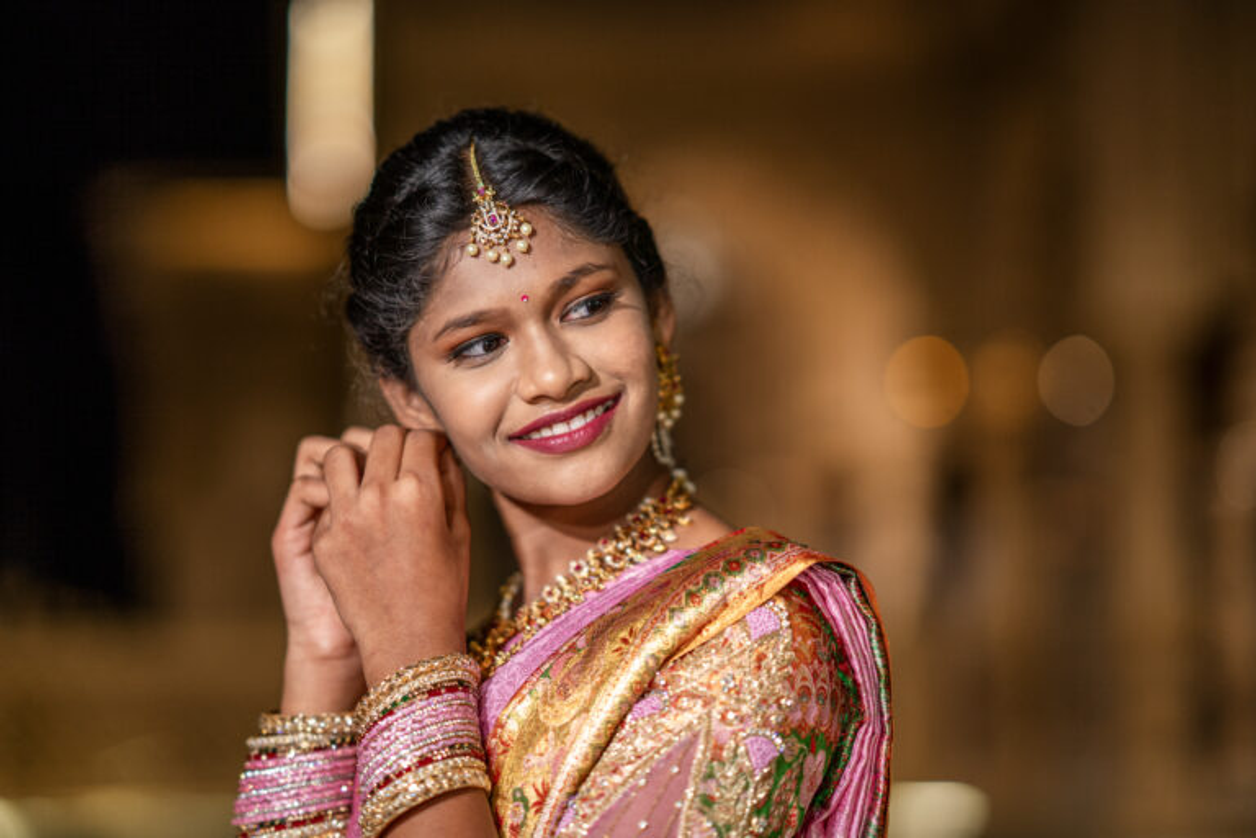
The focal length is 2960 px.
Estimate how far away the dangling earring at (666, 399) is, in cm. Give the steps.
Opposite edges: (671, 350), (665, 467)
Actual size ≈ 6.3 cm
Size in pixels = sqrt((671 - 665)^2 + (467 - 350)^2) = 117 px
Depth = focal length * actual size / size in pixels = 2960 * 6.3 / 117 = 159.4 cm
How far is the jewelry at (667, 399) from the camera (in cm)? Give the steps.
Opposite edges: (670, 348), (665, 467)
Actual size ≈ 6.4 cm
Size in pixels = sqrt((670 - 665)^2 + (467 - 348)^2) = 119 px
Depth = focal length * actual size / size in pixels = 2960 * 6.4 / 119 = 159.2 cm
